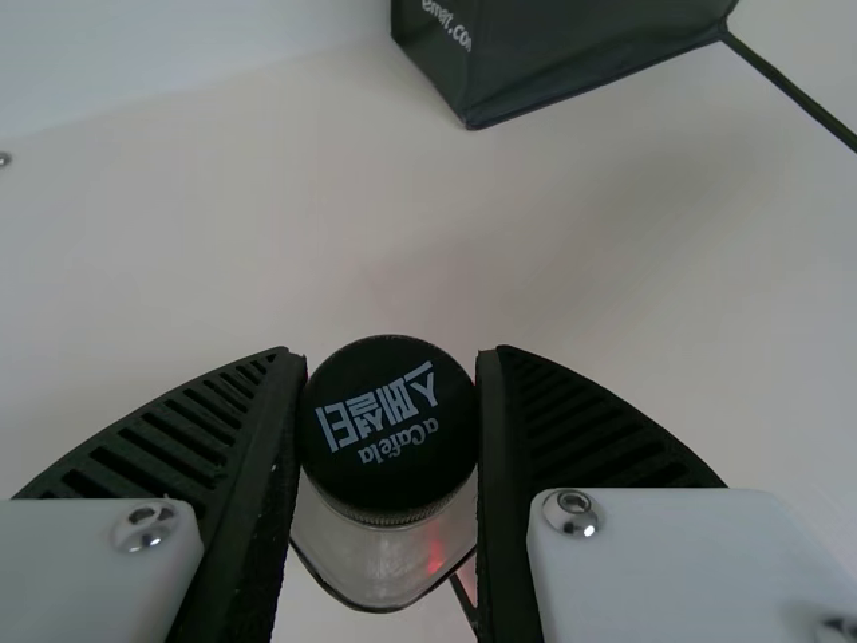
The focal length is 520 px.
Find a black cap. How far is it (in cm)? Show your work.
Location: (388, 415)
Edges: (387, 335), (387, 516)
Size in pixels = 516 - 335 = 181 px
Actual size ~ 3.8 cm
Distance from the camera = focal length * actual size / size in pixels = 520 * 3.8 / 181 = 10.9 cm
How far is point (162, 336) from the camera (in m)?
0.312
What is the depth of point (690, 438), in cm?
30.5
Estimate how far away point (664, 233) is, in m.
0.375
